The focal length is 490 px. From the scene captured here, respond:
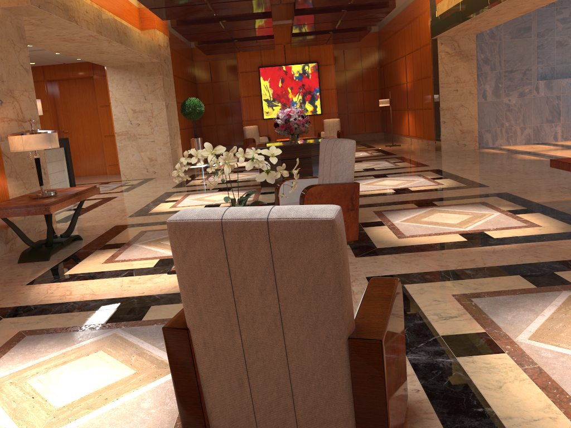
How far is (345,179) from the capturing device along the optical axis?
4524 millimetres

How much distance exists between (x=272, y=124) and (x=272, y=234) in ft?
50.8

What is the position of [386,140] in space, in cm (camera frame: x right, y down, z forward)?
(366, -194, 1787)

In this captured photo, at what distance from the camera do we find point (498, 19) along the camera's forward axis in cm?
985

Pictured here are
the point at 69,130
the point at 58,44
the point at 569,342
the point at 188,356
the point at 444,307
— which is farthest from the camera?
the point at 69,130

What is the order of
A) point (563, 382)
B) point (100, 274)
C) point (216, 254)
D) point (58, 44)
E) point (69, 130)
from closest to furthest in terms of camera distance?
point (216, 254) < point (563, 382) < point (100, 274) < point (58, 44) < point (69, 130)

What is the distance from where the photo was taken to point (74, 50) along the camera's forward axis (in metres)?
9.18

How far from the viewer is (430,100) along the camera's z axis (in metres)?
12.6

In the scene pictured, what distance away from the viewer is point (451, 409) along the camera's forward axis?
2.00m

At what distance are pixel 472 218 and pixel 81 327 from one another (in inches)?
153

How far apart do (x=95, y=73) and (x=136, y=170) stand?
10.1ft

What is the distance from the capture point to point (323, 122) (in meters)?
16.7

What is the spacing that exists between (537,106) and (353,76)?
25.4 ft

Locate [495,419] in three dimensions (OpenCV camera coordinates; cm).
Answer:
(81, 87, 191)

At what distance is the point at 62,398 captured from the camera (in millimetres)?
2339

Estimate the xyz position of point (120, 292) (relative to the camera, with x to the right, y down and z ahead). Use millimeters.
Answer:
(-1262, 751, 3784)

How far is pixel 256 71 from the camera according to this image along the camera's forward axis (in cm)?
1644

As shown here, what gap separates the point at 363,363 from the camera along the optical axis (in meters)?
1.45

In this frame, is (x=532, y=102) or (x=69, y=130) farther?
(x=69, y=130)

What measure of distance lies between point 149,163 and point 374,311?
11243 mm

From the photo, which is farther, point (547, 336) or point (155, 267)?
point (155, 267)

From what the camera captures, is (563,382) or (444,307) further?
(444,307)

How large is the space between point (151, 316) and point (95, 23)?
19.9ft
